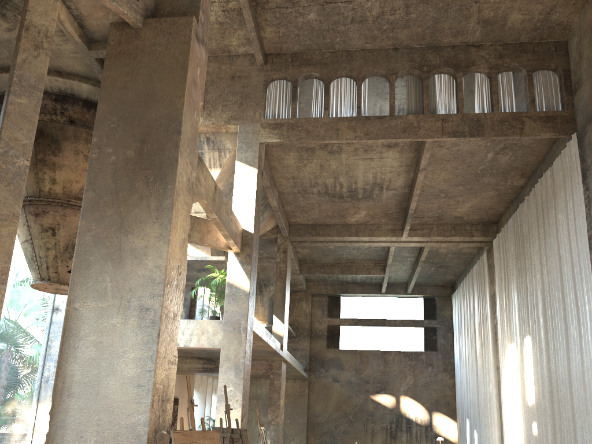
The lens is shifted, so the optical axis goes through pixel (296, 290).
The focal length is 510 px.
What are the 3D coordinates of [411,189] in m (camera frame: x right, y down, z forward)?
(3.82, -3.36, 16.83)

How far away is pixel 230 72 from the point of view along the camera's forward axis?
14.2m

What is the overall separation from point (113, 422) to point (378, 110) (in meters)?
17.9

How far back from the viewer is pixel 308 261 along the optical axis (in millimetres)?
25435

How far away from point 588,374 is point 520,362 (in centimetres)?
485

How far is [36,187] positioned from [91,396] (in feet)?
14.3

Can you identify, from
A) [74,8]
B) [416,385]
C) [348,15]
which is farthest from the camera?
[416,385]

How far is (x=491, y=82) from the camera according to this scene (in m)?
13.3

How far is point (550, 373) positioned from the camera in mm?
13658

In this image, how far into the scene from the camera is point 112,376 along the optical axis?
526cm

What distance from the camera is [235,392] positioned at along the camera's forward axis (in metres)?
11.9

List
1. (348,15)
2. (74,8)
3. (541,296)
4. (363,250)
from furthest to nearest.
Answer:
1. (363,250)
2. (541,296)
3. (348,15)
4. (74,8)

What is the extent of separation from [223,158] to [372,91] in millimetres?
7578

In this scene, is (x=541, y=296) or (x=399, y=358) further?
(x=399, y=358)

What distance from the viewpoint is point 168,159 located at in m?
5.82

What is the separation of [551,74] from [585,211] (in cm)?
408

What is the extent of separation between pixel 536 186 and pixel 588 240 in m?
3.59

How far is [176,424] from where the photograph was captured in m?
20.5

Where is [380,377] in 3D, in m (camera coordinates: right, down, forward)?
(4.64, 4.78, 28.05)

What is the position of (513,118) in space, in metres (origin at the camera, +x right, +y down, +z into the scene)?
(5.50, -4.35, 12.86)

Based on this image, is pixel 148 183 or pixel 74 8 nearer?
pixel 148 183

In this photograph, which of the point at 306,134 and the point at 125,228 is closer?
the point at 125,228

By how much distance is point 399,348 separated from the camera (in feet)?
183
